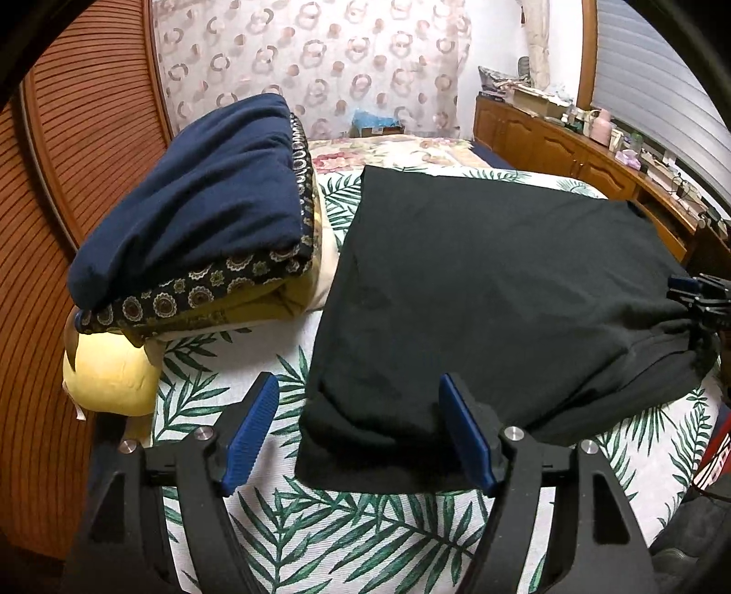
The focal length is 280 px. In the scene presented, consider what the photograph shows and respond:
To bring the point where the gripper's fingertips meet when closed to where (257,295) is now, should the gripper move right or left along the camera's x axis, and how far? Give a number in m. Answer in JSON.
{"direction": "left", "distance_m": 0.058}

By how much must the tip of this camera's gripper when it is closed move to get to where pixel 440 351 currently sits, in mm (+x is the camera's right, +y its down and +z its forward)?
(47, -9, 27)

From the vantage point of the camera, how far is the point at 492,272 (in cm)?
20.0

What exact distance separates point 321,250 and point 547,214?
0.892 ft

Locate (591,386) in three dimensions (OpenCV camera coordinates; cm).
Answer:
(14.4, 5.0, 12.6)

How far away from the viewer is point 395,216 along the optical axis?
0.801ft

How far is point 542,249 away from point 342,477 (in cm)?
24.9

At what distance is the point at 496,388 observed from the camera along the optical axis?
0.139 meters

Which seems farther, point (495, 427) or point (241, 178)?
point (241, 178)

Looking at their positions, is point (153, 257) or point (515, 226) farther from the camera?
point (515, 226)

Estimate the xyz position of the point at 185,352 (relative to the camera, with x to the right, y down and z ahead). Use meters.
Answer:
(-0.120, 0.032, 0.167)

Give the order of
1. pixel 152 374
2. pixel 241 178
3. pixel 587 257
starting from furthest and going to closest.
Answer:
1. pixel 152 374
2. pixel 587 257
3. pixel 241 178

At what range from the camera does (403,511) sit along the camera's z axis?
0.361 feet

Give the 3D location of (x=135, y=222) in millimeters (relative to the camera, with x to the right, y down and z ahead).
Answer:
(-123, -46, 114)

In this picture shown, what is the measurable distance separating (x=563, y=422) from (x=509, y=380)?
0.147ft

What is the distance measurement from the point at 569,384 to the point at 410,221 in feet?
0.605

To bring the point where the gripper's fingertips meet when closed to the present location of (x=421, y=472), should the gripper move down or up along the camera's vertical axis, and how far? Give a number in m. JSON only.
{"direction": "down", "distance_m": 0.048}

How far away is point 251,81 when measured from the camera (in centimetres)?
134.4

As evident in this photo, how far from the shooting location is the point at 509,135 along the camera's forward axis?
1.525 metres

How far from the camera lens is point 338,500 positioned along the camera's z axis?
11.4 centimetres

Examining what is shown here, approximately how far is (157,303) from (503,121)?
2.253m

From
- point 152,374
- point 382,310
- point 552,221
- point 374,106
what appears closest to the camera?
point 382,310

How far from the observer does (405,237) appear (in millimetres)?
226

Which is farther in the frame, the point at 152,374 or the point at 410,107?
the point at 410,107

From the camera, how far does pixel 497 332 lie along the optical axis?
0.164 metres

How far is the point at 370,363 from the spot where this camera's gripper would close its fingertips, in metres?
0.021

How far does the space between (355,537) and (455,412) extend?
8.0cm
